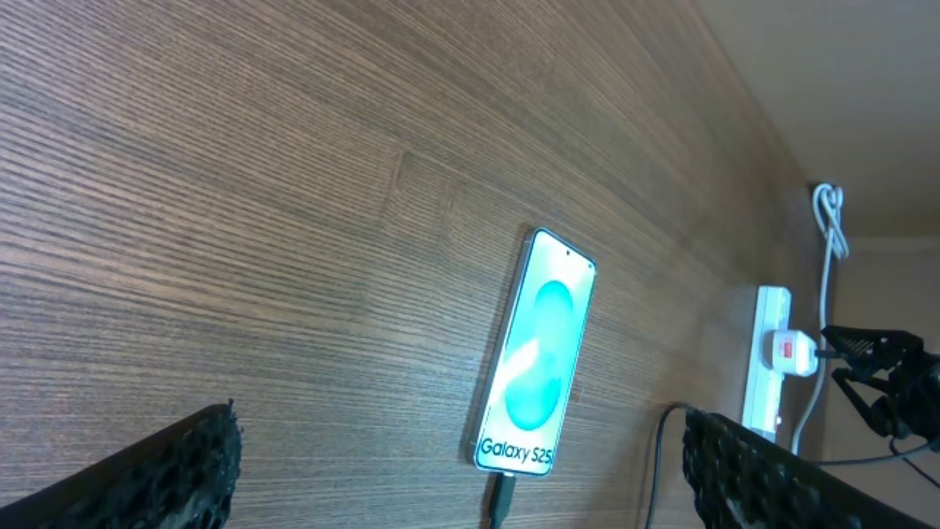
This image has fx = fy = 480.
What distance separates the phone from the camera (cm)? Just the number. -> 30.6
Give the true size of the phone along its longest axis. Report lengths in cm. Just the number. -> 14.5
